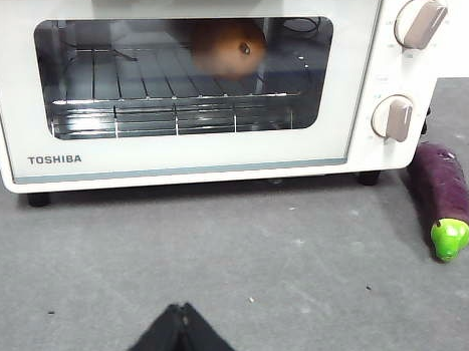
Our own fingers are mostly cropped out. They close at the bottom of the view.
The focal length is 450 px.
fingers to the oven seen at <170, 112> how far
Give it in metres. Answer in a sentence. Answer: The distance separating the oven seen at <170, 112> from the fingertips is 0.269 metres.
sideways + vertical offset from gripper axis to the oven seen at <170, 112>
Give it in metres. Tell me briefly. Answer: The gripper should go 0.008 metres left and 0.029 metres up.
